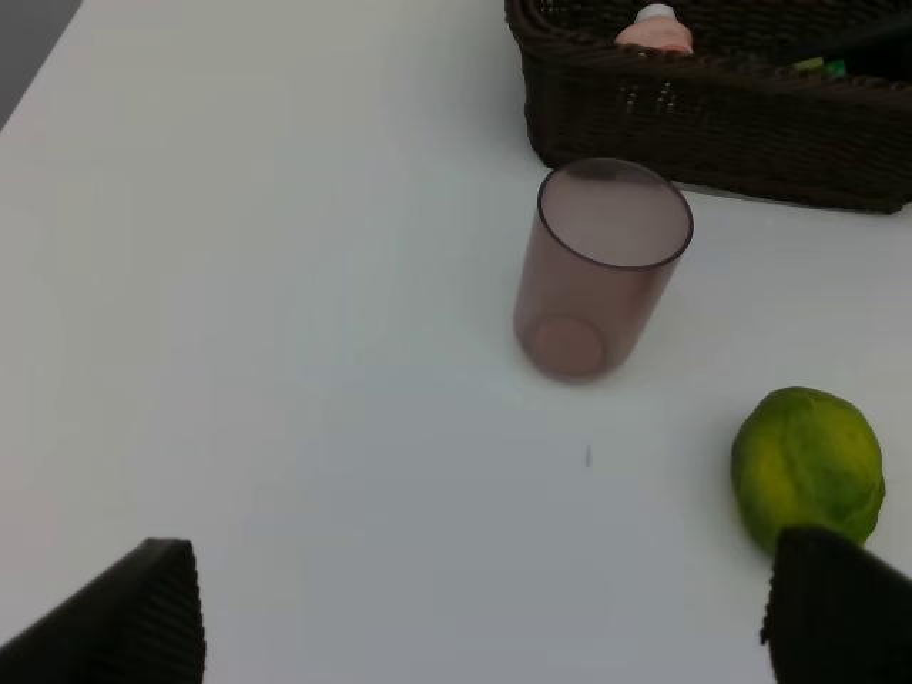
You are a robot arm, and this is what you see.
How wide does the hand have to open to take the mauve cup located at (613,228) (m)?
approx. 0.062 m
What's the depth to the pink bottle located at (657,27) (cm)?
approx. 53.6 cm
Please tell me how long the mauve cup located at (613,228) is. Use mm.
approx. 106 mm
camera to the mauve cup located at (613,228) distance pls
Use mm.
approx. 406 mm
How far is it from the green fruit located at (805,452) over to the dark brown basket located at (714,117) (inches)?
approx. 8.0 in
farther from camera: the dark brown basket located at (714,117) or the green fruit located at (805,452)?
the dark brown basket
